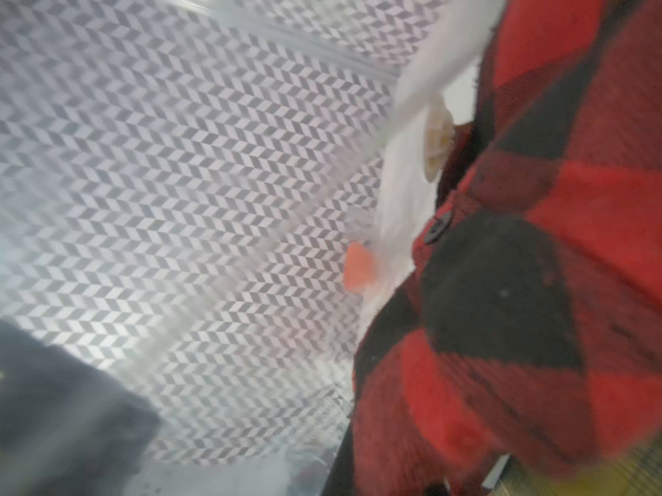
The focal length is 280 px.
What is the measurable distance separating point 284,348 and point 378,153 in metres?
0.52

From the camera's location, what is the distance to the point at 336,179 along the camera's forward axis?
713 mm

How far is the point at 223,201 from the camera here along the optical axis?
2.182 feet

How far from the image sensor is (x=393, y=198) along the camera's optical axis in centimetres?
53.9

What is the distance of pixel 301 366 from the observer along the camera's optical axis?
756 millimetres

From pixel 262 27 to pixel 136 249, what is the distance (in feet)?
1.72

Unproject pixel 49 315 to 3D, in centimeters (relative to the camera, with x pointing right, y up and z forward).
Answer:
(-56.2, -12.9, 62.1)

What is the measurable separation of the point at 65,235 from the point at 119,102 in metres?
0.27

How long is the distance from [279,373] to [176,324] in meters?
0.27

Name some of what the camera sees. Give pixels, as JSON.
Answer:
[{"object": "small dark button", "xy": [437, 226]}, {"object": "round white valve cap", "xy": [437, 143]}]

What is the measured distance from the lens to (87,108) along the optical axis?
23.41 inches

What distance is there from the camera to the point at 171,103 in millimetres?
622

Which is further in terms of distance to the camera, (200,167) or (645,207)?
(200,167)

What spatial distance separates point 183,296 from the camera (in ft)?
2.20

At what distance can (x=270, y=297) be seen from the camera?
0.72 metres

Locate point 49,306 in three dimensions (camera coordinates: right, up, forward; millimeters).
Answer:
(-560, -111, 618)

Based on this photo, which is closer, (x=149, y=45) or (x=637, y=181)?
(x=637, y=181)
